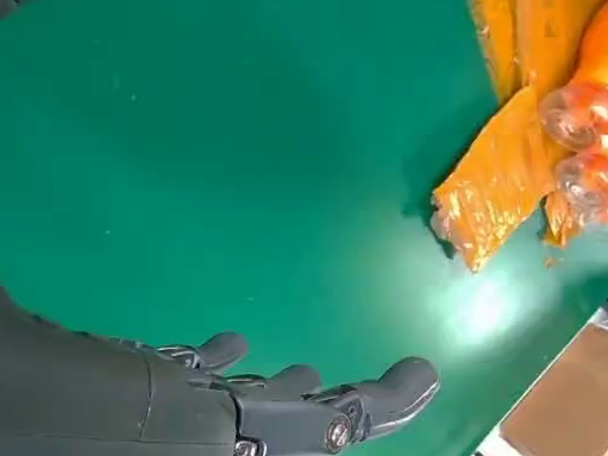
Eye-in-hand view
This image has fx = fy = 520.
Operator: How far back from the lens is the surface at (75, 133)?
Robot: About 23.7 cm.
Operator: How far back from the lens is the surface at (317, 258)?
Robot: About 36.1 cm.
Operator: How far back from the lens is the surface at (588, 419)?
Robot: About 65.2 cm.
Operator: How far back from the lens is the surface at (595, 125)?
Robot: About 37.9 cm.
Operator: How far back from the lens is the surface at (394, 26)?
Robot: About 31.2 cm.
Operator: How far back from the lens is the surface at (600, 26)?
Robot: About 38.3 cm.
